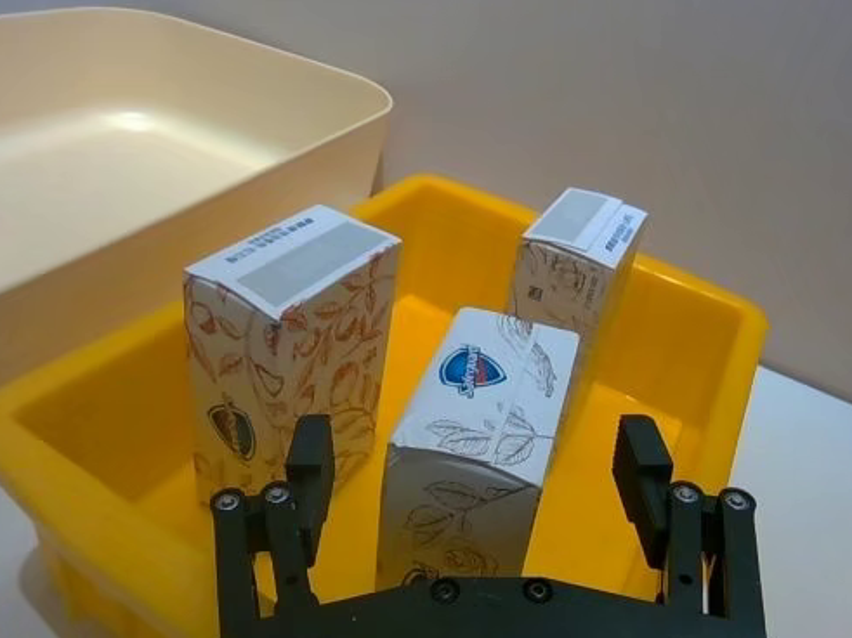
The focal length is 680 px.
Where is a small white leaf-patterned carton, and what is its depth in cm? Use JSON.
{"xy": [287, 309], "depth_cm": 17.8}
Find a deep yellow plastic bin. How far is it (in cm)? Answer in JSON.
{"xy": [87, 439], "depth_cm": 20.1}
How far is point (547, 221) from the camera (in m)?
0.254
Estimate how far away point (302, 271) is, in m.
0.194
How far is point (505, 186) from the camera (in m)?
0.429
